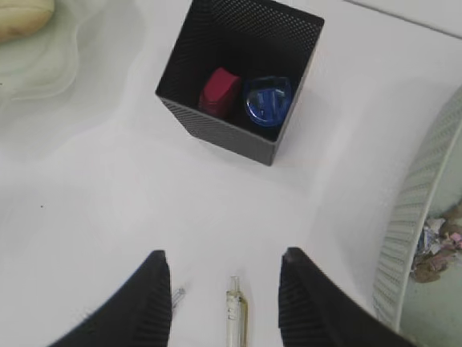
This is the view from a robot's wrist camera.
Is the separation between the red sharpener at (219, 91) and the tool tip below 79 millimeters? No
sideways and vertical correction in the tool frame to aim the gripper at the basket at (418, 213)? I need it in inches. right: 4.4, down: 1.4
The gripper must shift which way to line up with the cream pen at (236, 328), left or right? right
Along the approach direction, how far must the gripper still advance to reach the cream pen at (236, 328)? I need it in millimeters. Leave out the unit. 125
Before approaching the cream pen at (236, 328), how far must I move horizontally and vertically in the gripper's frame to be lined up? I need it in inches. right: 0.5, down: 6.1
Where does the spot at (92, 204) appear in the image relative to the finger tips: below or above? Above
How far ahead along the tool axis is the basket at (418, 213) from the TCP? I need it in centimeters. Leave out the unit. 9.0
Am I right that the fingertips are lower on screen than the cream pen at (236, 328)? No
